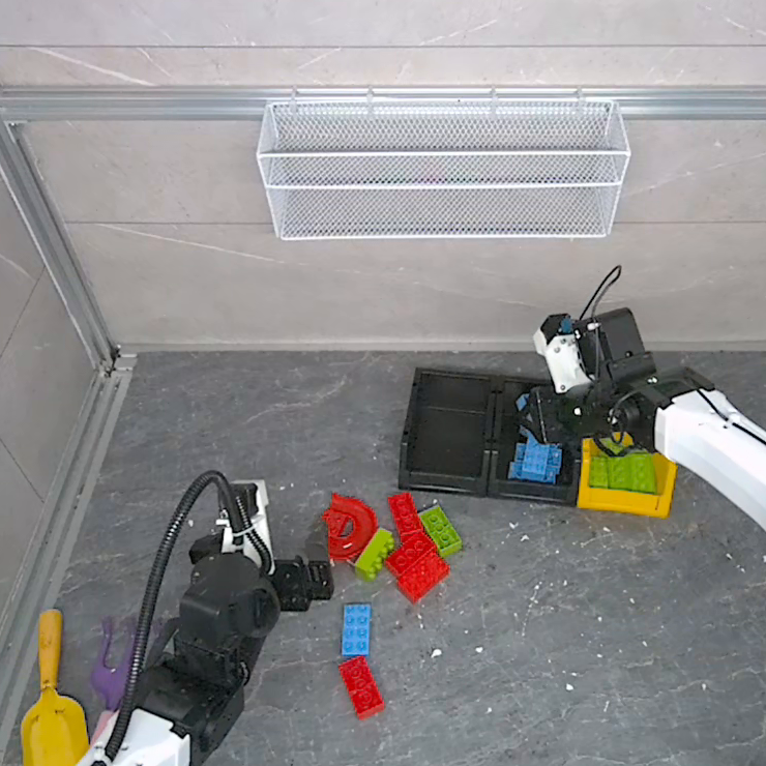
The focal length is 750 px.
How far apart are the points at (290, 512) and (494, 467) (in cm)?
28.6
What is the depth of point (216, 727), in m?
0.607
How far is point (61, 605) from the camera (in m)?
0.954
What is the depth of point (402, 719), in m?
0.862
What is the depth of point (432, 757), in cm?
83.5
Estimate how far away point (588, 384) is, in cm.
82.3
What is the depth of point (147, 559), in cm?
99.4
